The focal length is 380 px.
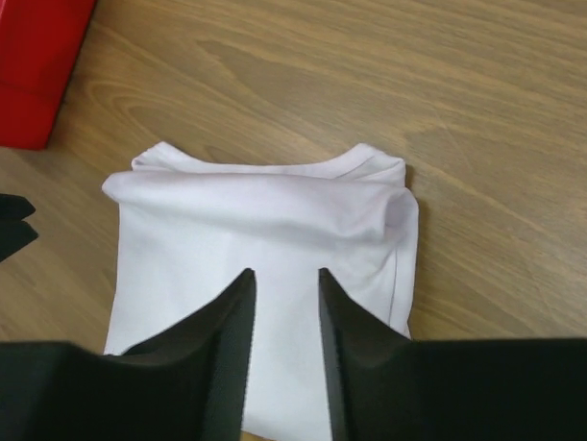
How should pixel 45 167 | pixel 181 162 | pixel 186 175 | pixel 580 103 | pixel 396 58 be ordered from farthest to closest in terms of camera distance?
pixel 45 167 > pixel 181 162 > pixel 186 175 > pixel 396 58 > pixel 580 103

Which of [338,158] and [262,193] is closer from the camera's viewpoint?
[262,193]

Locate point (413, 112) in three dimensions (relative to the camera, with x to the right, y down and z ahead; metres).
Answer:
(0.076, -0.068, 0.237)

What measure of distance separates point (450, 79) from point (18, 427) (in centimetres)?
25.2

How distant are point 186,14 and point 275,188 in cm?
19.6

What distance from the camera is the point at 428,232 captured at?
0.23 metres

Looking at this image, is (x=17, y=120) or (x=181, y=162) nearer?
(x=181, y=162)

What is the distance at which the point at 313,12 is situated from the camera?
0.879 feet

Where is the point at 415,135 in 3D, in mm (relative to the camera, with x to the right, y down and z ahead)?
(77, -53, 236)

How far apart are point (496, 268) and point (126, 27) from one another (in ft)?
1.20

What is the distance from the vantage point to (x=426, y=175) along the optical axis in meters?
0.23

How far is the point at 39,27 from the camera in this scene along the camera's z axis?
329 mm

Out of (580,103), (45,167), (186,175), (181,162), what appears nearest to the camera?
(580,103)

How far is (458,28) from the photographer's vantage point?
0.23 m

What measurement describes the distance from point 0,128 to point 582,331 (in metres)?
0.47

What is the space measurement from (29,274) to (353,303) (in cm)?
42.5

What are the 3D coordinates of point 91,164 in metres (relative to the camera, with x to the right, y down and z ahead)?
(-0.193, -0.053, 0.364)

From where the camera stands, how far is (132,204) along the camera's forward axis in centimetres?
28.8

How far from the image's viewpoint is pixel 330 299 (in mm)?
108

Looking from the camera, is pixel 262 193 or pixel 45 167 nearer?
pixel 262 193

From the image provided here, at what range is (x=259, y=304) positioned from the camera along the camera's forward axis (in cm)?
25.0

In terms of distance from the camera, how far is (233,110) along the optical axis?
11.61 inches

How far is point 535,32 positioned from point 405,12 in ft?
0.25
